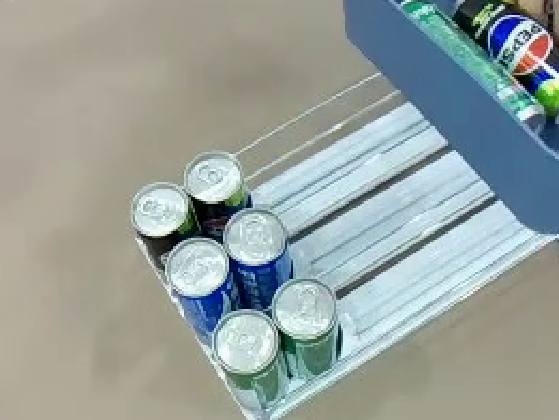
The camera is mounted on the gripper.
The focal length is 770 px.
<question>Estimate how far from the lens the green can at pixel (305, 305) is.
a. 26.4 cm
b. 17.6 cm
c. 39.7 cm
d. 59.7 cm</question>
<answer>d.</answer>
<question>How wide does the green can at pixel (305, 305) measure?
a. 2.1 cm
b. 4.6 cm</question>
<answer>b.</answer>
